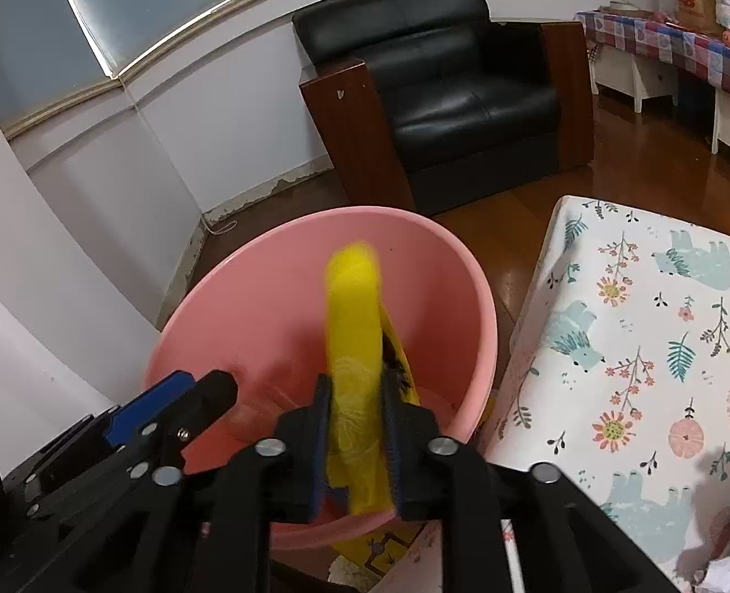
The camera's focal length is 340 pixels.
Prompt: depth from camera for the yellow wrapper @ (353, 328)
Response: The yellow wrapper @ (353, 328) sits about 12.2 cm away.

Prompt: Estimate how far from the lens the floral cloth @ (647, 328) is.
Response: About 13.9 cm from the camera.

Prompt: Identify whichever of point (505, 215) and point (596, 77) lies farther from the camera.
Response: It's point (596, 77).

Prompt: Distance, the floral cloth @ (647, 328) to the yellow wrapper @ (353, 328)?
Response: They're about 16.1 cm apart.

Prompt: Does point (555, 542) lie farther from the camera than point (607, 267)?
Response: no

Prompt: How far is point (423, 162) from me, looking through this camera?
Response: About 90.5 cm.

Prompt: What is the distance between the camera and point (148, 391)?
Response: Point (148, 391) sits about 14.5 cm away.

